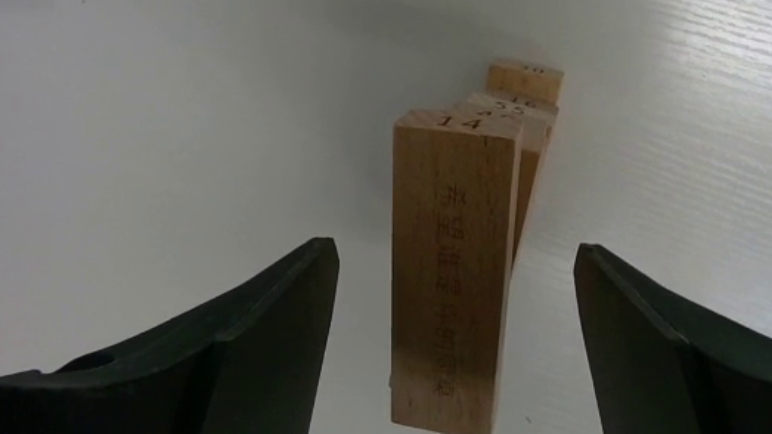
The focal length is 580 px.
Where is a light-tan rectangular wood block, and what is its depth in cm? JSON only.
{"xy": [456, 158], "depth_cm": 11.3}
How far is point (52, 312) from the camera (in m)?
0.29
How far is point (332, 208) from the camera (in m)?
0.24
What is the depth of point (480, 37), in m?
0.20
